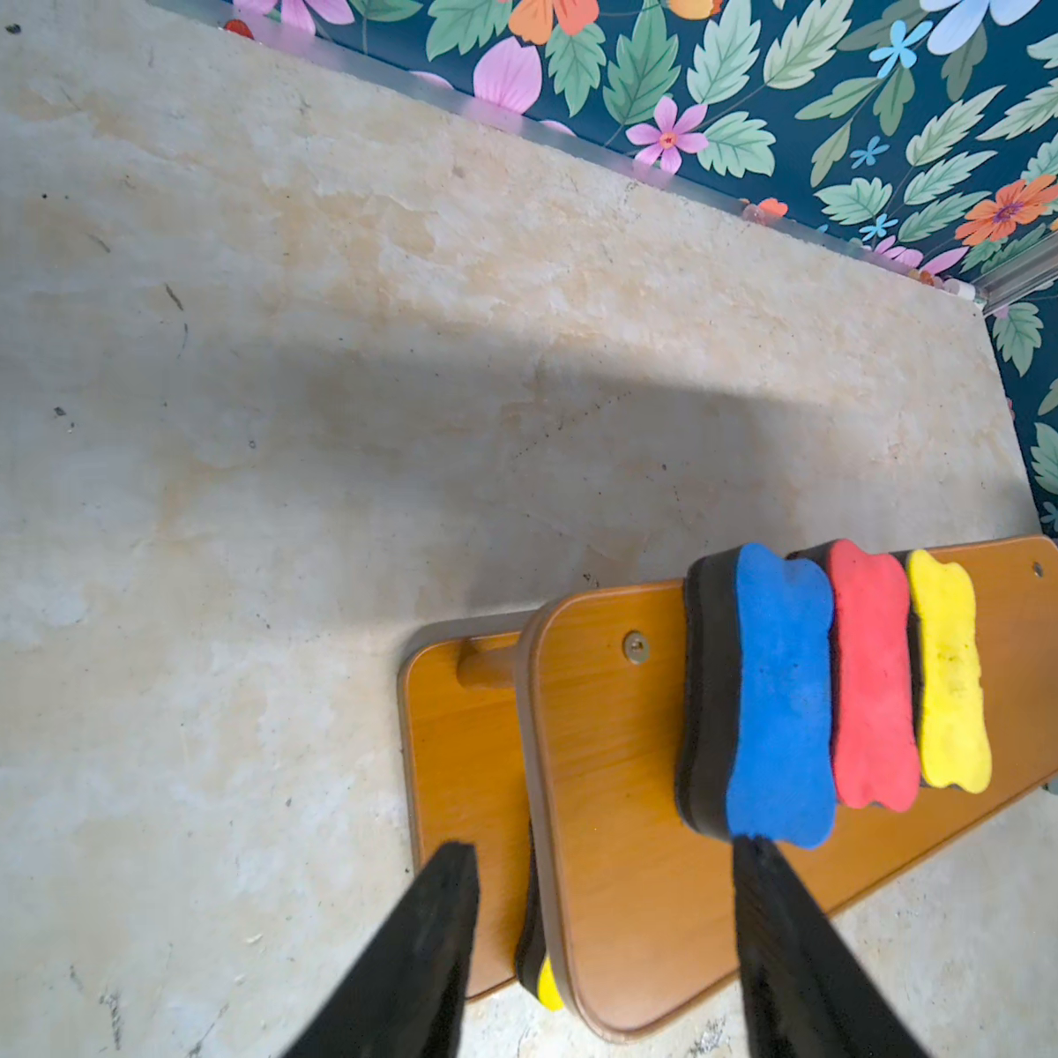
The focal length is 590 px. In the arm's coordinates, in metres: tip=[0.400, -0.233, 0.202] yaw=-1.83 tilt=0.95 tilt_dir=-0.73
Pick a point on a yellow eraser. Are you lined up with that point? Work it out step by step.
Yellow eraser: at (945, 600)
Going straight down, the gripper lands at: (376, 802)
Gap right in the image: about 0.142 m
Gap up in the image: about 0.061 m
Image right, in the arm's axes = (cos(yaw), sin(yaw)) = (cos(-1.83), sin(-1.83)) = (-0.256, -0.967)
Image up, in the arm's axes = (-sin(yaw), cos(yaw)) = (0.967, -0.256)
Move = gap right * image right + gap up * image up = 0.142 * (-0.256, -0.967) + 0.061 * (0.967, -0.256) = (0.023, -0.153) m
Goal = tip + move = (0.400, -0.233) + (0.023, -0.153) = (0.423, -0.386) m
Distance to move = sqrt(0.023^2 + (-0.153)^2) = 0.155 m
Lined up (within 0.02 m)? 0.155 >= 0.02, so no
